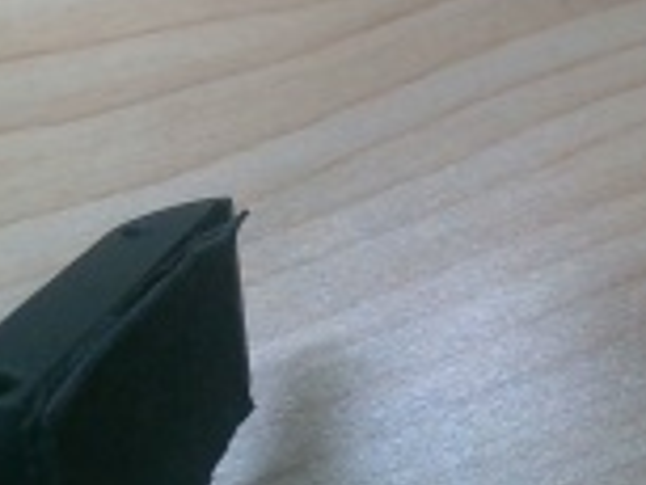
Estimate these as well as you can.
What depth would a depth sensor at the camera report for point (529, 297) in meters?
0.121 m
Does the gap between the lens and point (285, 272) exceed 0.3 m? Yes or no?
no
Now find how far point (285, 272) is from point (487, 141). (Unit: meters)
0.034 m
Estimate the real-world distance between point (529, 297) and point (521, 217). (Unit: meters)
0.012 m
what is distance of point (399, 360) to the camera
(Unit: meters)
0.122 m
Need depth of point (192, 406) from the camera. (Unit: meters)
0.083 m
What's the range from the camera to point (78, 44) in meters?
0.148 m
